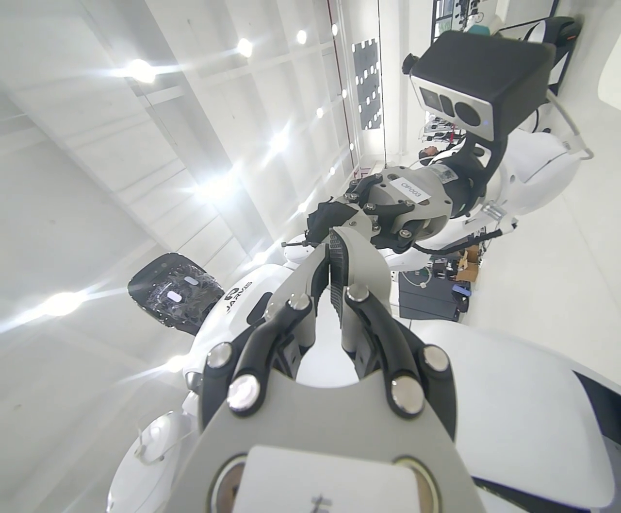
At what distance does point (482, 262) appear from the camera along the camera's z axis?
12.811 ft

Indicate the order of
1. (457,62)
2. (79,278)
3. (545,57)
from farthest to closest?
(79,278) → (457,62) → (545,57)

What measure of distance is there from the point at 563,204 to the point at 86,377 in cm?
564.1

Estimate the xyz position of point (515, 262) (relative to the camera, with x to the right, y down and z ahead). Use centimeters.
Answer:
(217.7, 25.8, 252.8)

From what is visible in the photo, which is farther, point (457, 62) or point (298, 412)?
point (457, 62)

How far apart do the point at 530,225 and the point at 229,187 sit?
4.63 m

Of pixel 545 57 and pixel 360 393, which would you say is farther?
pixel 545 57

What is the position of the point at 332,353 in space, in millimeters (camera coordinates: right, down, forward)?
(5, 180, 342)

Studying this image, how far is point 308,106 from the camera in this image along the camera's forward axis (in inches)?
206.58

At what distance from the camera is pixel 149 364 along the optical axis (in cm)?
342.5

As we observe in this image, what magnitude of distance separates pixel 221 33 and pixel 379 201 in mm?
5087

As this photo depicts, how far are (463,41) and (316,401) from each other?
0.607 feet

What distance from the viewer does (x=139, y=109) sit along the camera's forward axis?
302.3 centimetres

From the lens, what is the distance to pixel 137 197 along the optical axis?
318.1cm

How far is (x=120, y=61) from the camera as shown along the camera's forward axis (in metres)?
2.79

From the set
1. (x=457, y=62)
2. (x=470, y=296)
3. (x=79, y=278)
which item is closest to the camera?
(x=457, y=62)

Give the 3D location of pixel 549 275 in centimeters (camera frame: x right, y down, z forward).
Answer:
(184.8, 29.5, 181.8)

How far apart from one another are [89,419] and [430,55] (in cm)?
504.1

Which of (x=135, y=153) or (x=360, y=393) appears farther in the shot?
(x=135, y=153)

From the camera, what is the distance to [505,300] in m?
2.67

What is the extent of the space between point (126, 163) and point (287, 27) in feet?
13.34

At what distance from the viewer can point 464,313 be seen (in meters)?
4.76

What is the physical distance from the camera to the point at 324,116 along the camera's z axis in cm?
572.2
